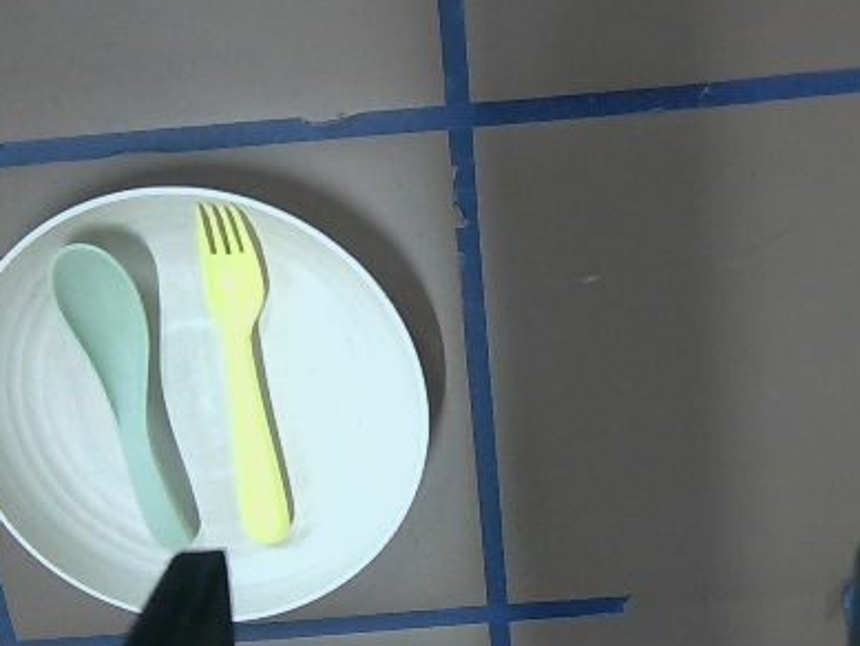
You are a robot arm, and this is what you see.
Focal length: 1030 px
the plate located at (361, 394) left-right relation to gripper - left
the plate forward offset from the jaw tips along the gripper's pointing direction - 28.7 cm
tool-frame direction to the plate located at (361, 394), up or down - down
